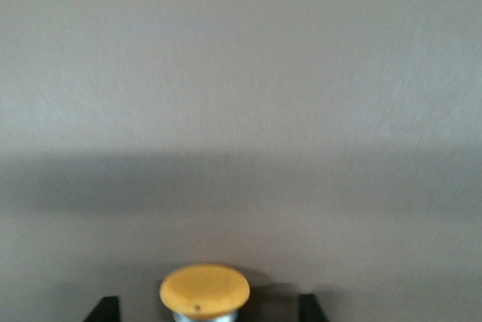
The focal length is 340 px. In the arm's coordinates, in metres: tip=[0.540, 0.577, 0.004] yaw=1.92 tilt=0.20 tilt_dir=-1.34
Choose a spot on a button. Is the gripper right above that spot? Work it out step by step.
Button: at (204, 294)
Spot straight below the gripper: (210, 304)
Gap right in the image ~ 0.003 m
Gap up in the image ~ 0.013 m
Image right, in the arm's axes = (cos(yaw), sin(yaw)) = (cos(1.92), sin(1.92)) = (-0.342, 0.940)
Image up, in the arm's axes = (-sin(yaw), cos(yaw)) = (-0.940, -0.342)
Move = gap right * image right + gap up * image up = 0.003 * (-0.342, 0.940) + 0.013 * (-0.940, -0.342) = (-0.013, -0.002) m
Target = tip + move = (0.540, 0.577) + (-0.013, -0.002) = (0.527, 0.575) m
Length of the move = sqrt((-0.013)**2 + (-0.002)**2) = 0.013 m
Lined up (within 0.02 m)? 0.013 < 0.02, so yes
